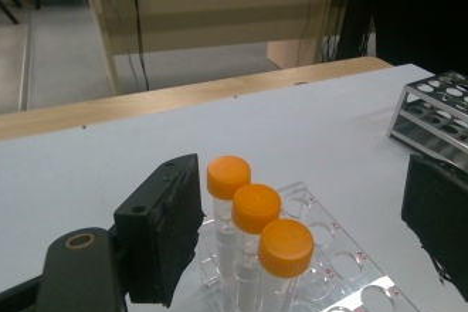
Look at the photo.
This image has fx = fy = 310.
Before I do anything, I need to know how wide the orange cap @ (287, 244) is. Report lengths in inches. Looks like 0.8 inches.
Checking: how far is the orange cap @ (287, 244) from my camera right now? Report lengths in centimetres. 11.4 centimetres.
